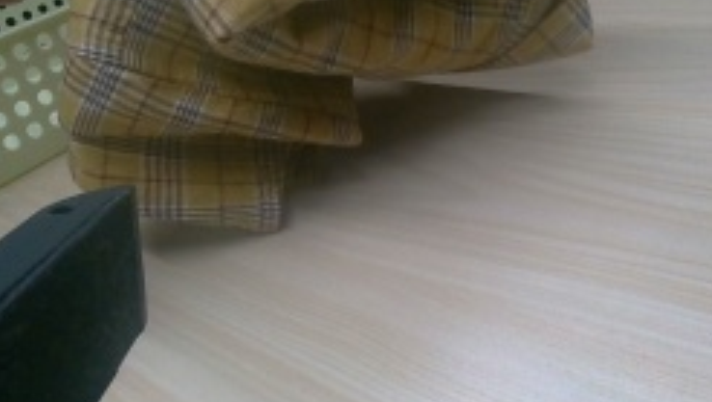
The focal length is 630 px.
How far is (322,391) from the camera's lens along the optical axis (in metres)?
0.201

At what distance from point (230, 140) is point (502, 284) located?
12.9cm

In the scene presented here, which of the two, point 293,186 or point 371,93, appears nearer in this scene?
point 293,186

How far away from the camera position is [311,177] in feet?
1.023

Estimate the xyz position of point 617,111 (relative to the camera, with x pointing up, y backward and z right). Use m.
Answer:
(0.042, -0.290, 0.123)

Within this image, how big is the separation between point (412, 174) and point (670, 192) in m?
0.108

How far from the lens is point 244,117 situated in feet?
0.827

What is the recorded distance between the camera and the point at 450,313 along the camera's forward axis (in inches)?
8.41

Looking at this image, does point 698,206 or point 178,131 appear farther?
point 178,131

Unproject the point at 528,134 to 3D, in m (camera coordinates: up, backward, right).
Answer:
(0.032, -0.294, 0.081)

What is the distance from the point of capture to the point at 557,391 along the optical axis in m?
0.179

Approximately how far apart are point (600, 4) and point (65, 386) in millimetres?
408

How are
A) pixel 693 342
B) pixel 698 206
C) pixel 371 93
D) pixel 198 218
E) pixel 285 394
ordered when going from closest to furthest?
pixel 693 342
pixel 285 394
pixel 698 206
pixel 198 218
pixel 371 93

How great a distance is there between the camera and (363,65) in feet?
0.799

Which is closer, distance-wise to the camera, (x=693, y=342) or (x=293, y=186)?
(x=693, y=342)

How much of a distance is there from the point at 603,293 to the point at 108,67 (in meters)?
0.193

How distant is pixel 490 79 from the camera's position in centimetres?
35.2

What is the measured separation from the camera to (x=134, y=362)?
0.234m

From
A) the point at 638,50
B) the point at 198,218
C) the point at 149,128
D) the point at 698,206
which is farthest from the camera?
the point at 638,50

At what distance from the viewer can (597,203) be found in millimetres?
240

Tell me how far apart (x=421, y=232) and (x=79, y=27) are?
0.498 feet

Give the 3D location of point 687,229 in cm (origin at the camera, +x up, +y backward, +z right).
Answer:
(-1.0, -21.6, 11.5)

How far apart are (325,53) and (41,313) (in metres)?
0.174
